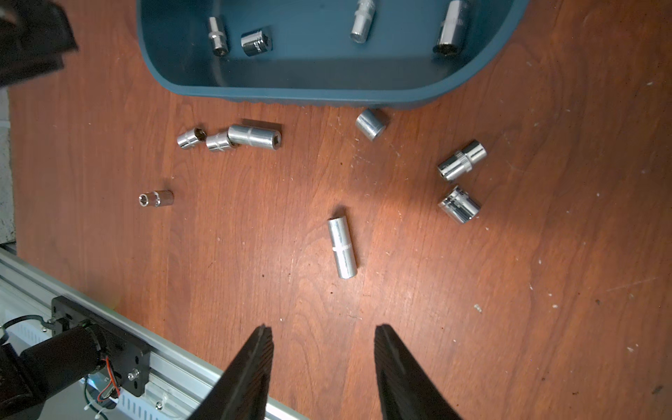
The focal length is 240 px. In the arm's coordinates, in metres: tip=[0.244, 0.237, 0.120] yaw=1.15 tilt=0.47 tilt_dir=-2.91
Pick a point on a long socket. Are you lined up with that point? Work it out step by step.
Long socket: pixel (342, 247)
Where the gripper would land: (368, 259)
Error right in the picture ≈ -0.020 m
Error up in the picture ≈ 0.011 m
Picture right, in the arm's axes = (cos(yaw), sin(yaw)) = (cos(1.15), sin(1.15)) = (0.408, 0.913)
Picture up, in the arm's axes = (-sin(yaw), cos(yaw)) = (-0.913, 0.408)
Move = error right × picture right + error up × picture up = -0.020 × (0.408, 0.913) + 0.011 × (-0.913, 0.408) = (-0.018, -0.014) m
New position = tip + move = (0.244, 0.237) + (-0.018, -0.014) = (0.226, 0.223) m
Length of the move = √((-0.018)² + (-0.014)²) = 0.023 m
Lined up (within 0.02 m)? 0.023 ≥ 0.02, so no
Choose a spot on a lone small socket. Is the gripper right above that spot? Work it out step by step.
Lone small socket: pixel (155, 198)
Where the gripper would land: (368, 259)
Error right in the picture ≈ -0.222 m
Error up in the picture ≈ 0.044 m
Picture right, in the arm's axes = (cos(yaw), sin(yaw)) = (cos(1.15), sin(1.15)) = (0.408, 0.913)
Picture up, in the arm's axes = (-sin(yaw), cos(yaw)) = (-0.913, 0.408)
Move = error right × picture right + error up × picture up = -0.222 × (0.408, 0.913) + 0.044 × (-0.913, 0.408) = (-0.131, -0.185) m
New position = tip + move = (0.244, 0.237) + (-0.131, -0.185) = (0.113, 0.052) m
Length of the move = √((-0.131)² + (-0.185)²) = 0.227 m
Lined up (within 0.02 m)? 0.227 ≥ 0.02, so no
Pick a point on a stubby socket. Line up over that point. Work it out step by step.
Stubby socket: pixel (371, 124)
Where the gripper would land: (368, 259)
Error right in the picture ≈ 0.002 m
Error up in the picture ≈ 0.101 m
Picture right, in the arm's axes = (cos(yaw), sin(yaw)) = (cos(1.15), sin(1.15)) = (0.408, 0.913)
Picture up, in the arm's axes = (-sin(yaw), cos(yaw)) = (-0.913, 0.408)
Move = error right × picture right + error up × picture up = 0.002 × (0.408, 0.913) + 0.101 × (-0.913, 0.408) = (-0.091, 0.043) m
New position = tip + move = (0.244, 0.237) + (-0.091, 0.043) = (0.153, 0.280) m
Length of the move = √((-0.091)² + 0.043²) = 0.101 m
Lined up to begin with (within 0.02 m)? 0.101 ≥ 0.02, so no
